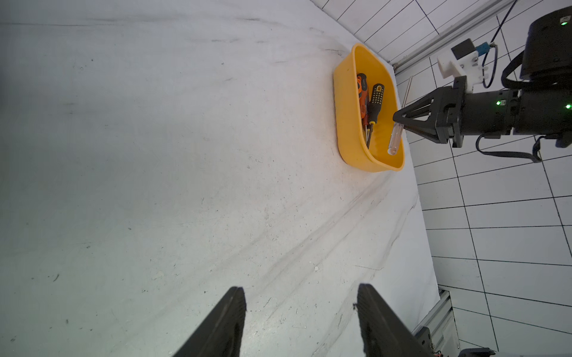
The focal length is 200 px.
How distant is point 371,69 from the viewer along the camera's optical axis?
55.7 centimetres

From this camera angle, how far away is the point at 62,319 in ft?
0.51

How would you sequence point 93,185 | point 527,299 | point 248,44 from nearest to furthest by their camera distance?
point 93,185 < point 248,44 < point 527,299

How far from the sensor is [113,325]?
0.17 metres

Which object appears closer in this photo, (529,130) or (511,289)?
(529,130)

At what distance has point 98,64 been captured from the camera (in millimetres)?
224

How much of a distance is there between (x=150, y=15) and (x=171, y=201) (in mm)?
254

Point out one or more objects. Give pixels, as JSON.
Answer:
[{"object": "clear-handled screwdriver", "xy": [396, 139]}]

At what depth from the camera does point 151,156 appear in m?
0.23

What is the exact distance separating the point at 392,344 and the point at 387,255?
1.603 ft

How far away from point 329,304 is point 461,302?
21.30 inches

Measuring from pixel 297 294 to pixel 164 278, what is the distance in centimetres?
19.4

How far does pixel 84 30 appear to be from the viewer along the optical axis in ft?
0.74

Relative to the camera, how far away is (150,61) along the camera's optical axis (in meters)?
0.27

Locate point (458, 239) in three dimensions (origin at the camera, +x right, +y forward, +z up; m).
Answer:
(0.517, 0.632, -0.180)

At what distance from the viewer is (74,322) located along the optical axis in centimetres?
15.9

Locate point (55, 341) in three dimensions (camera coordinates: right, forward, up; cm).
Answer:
(-17.9, 15.0, -11.3)

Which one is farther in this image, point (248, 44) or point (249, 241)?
point (248, 44)
